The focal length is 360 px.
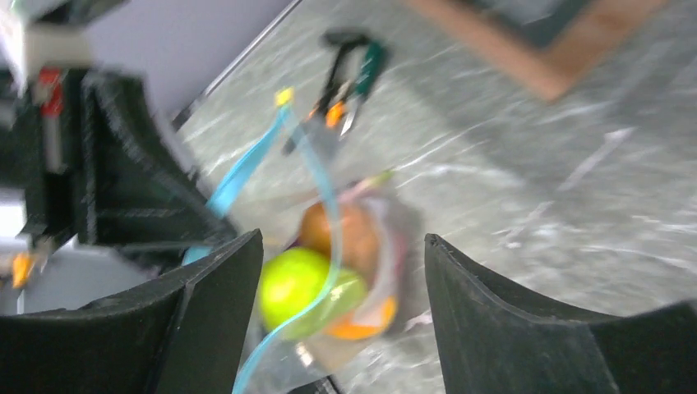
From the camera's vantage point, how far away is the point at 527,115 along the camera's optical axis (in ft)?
1.38

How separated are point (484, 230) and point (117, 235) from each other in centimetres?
34.5

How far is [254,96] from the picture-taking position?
0.58 m

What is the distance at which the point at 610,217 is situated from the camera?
1.186ft

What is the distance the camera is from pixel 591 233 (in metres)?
0.36

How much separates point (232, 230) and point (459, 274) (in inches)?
7.06

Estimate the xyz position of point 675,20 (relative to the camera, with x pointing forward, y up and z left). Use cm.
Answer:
(39.2, 19.5, -35.5)

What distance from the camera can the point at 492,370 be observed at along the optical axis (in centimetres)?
7.4

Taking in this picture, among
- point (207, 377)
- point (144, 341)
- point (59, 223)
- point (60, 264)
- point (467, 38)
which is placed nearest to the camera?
point (144, 341)

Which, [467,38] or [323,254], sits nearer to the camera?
[323,254]

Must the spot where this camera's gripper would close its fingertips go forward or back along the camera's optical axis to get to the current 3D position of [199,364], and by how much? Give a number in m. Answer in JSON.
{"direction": "back", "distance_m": 0.058}

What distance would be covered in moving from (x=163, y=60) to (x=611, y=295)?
711mm

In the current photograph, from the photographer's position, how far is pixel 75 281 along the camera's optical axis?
2.001 feet

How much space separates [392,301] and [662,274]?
257 millimetres

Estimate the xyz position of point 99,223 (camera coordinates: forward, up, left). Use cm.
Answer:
(20.3, -1.6, 14.7)

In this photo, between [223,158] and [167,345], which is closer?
[167,345]

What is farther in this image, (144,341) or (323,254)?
(323,254)

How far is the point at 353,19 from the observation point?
556 mm

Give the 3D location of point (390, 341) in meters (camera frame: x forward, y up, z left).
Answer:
(0.403, -0.166, -0.040)

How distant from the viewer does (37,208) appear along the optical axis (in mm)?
180

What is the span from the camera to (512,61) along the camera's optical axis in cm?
43.6

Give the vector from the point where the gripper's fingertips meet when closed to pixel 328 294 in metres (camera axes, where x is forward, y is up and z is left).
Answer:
(0.132, -0.059, 0.015)

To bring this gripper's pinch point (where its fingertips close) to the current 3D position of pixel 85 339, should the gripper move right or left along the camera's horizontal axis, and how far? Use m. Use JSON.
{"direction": "left", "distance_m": 0.035}

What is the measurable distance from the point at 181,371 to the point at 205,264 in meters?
0.03

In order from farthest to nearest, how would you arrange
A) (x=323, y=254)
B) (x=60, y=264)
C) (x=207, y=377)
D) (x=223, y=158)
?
(x=60, y=264), (x=223, y=158), (x=323, y=254), (x=207, y=377)

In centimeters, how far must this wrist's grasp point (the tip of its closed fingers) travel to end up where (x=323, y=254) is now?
15.5

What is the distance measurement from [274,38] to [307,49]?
78mm
